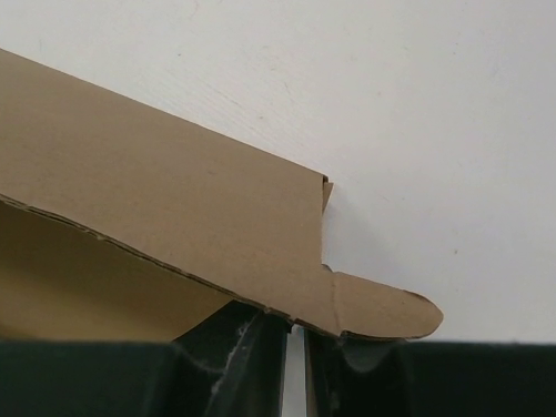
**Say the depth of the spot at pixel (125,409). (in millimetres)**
31 millimetres

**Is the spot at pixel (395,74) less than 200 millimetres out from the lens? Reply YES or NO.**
NO

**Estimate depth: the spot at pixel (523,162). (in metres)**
0.277 metres

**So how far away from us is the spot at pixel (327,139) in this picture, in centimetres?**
26.7 centimetres

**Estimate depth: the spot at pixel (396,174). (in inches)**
10.4 inches

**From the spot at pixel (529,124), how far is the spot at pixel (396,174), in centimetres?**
10.6 centimetres

